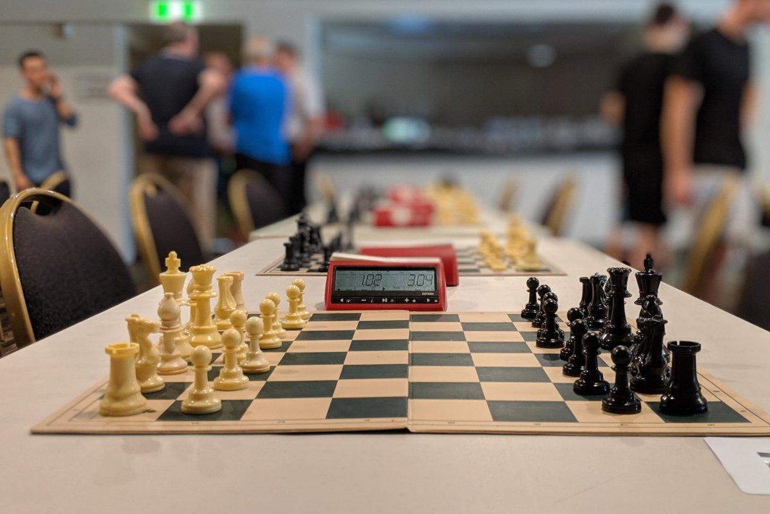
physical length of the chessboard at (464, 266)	1.6 ft
